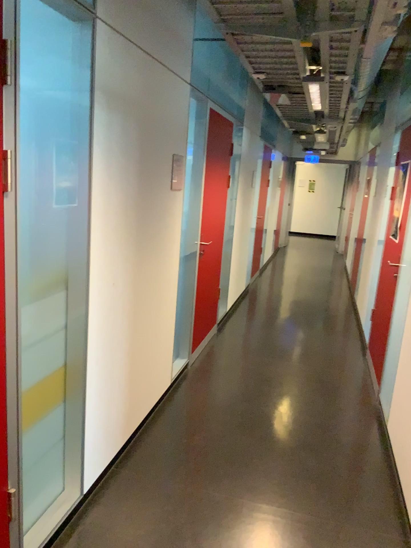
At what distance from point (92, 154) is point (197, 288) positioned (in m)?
2.25

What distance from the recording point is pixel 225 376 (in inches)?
147

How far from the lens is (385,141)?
4520 mm

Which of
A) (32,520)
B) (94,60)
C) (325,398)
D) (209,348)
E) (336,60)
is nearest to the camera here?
(94,60)

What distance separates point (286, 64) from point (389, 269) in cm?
180

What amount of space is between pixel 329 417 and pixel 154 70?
250 centimetres

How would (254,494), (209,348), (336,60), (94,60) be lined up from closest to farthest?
(94,60), (254,494), (336,60), (209,348)

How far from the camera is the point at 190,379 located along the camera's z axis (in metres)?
3.66

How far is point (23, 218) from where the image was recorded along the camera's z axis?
1.46m

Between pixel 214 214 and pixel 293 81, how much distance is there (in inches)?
54.4

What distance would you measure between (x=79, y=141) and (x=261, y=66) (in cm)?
161

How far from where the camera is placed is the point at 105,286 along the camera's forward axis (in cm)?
216

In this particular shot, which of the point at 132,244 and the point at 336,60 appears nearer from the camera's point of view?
the point at 132,244

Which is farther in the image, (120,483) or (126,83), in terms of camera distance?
(120,483)

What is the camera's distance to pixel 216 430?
2.93m

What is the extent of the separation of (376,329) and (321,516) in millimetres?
1918

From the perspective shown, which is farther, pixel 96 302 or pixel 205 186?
pixel 205 186

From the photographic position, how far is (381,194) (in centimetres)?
447

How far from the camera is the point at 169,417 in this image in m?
3.04

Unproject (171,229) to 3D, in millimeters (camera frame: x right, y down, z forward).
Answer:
(-220, -257, 3006)

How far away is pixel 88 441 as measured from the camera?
214cm

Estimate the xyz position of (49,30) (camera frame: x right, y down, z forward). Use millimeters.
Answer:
(-552, -846, 1620)

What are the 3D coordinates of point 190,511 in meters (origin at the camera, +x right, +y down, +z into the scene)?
(-0.07, 1.17, 2.19)
